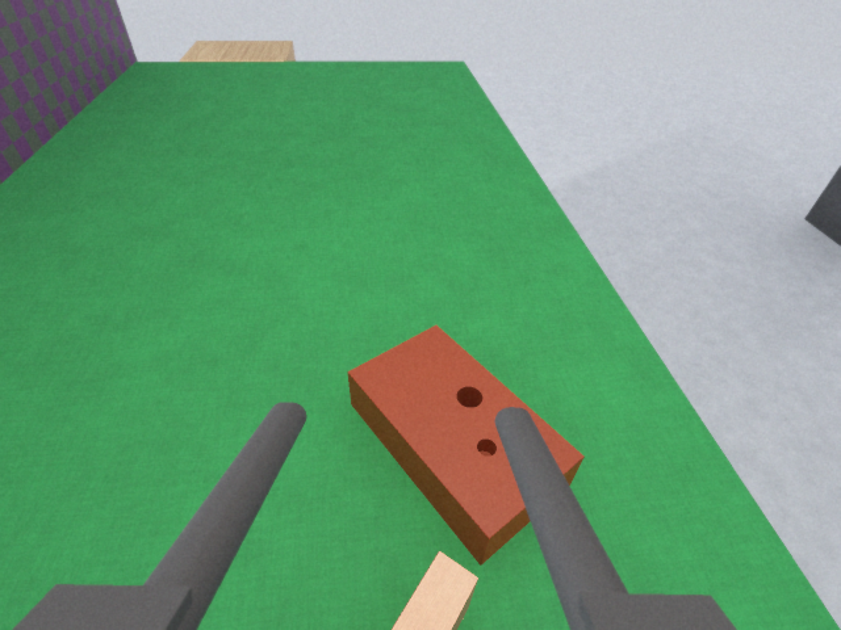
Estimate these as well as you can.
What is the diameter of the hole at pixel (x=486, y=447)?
0.015 m

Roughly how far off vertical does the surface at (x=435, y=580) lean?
90°

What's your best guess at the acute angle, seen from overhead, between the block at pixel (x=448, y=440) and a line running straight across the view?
52°

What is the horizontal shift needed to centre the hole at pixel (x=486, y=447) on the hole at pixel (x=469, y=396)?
0.048 m

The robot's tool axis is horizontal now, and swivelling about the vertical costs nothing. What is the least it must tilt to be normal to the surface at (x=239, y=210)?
90°

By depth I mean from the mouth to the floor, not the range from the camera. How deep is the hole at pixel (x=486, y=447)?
0.018 m

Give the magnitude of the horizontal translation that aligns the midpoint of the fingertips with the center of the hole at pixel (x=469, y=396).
0.154 m

